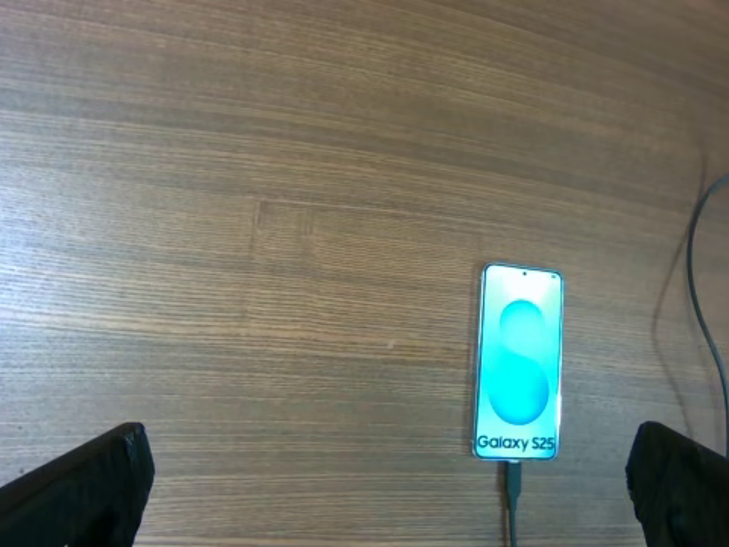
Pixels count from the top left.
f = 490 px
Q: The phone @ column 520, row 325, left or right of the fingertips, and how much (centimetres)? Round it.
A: Right: 10 cm
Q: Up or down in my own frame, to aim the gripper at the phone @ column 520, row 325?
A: Down
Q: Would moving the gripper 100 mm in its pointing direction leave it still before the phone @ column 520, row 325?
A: Yep
